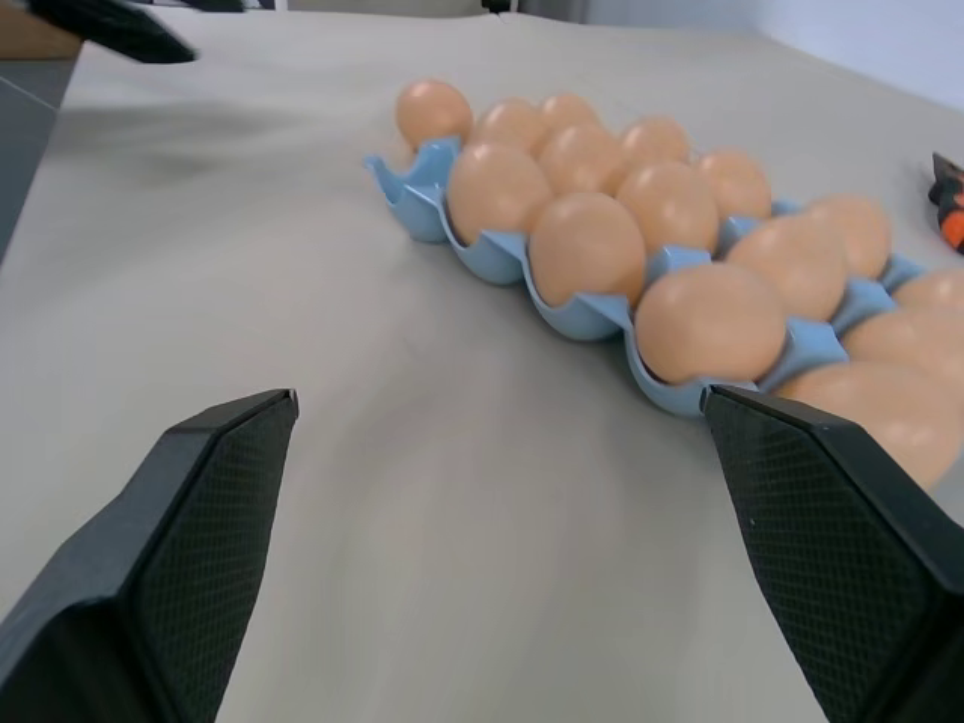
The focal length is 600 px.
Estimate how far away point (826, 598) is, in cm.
6.9
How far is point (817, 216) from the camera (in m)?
0.221
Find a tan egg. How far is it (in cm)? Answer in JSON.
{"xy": [711, 320], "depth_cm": 17.6}
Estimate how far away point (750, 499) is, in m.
0.088
